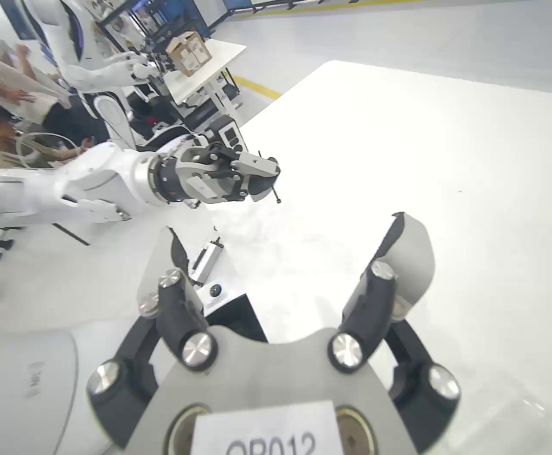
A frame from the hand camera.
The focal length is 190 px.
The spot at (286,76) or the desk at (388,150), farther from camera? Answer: The spot at (286,76) is farther.
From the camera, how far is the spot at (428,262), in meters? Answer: I'd estimate 0.080 meters.
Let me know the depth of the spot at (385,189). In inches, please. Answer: The camera is 13.1 inches from the spot at (385,189).
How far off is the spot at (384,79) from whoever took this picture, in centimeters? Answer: The camera is 45.0 centimeters from the spot at (384,79).
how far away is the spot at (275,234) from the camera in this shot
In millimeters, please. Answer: I'd say 380 millimeters.
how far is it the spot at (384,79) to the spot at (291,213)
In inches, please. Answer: Straight line: 15.2 inches.
